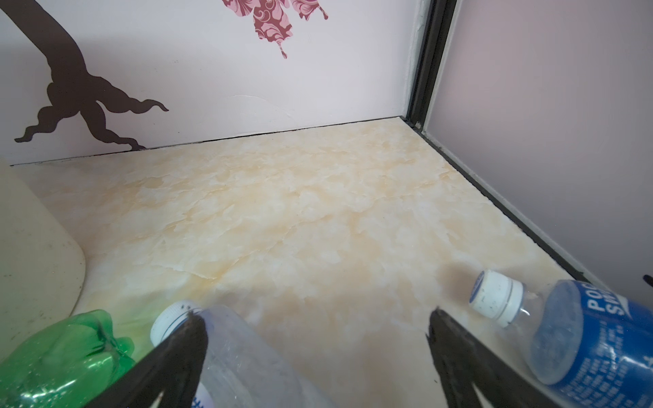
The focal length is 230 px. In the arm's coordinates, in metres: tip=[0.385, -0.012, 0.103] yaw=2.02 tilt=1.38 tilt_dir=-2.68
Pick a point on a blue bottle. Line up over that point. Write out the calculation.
Blue bottle: pixel (579, 332)
Spot straight below the gripper: (322, 392)
Gap right in the image ≈ 0.143 m
Gap up in the image ≈ 0.010 m
Image right, in the arm's axes = (cos(yaw), sin(yaw)) = (cos(2.02), sin(2.02)) = (-0.434, 0.901)
Image up, in the arm's axes = (-sin(yaw), cos(yaw)) = (-0.901, -0.434)
Move = gap right × image right + gap up × image up = 0.143 × (-0.434, 0.901) + 0.010 × (-0.901, -0.434) = (-0.071, 0.125) m
New position = tip + move = (0.385, -0.012) + (-0.071, 0.125) = (0.314, 0.113) m
Length of the move = √((-0.071)² + 0.125²) = 0.144 m
Already lined up (within 0.02 m)? 0.144 ≥ 0.02, so no
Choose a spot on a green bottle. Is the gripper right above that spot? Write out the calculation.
Green bottle: pixel (71, 360)
Spot straight below the gripper: (322, 392)
Gap right in the image ≈ -0.141 m
Gap up in the image ≈ 0.006 m
Image right, in the arm's axes = (cos(yaw), sin(yaw)) = (cos(2.02), sin(2.02)) = (-0.434, 0.901)
Image up, in the arm's axes = (-sin(yaw), cos(yaw)) = (-0.901, -0.434)
Move = gap right × image right + gap up × image up = -0.141 × (-0.434, 0.901) + 0.006 × (-0.901, -0.434) = (0.056, -0.130) m
New position = tip + move = (0.385, -0.012) + (0.056, -0.130) = (0.441, -0.142) m
Length of the move = √(0.056² + (-0.130)²) = 0.142 m
Lined up (within 0.02 m)? 0.142 ≥ 0.02, so no
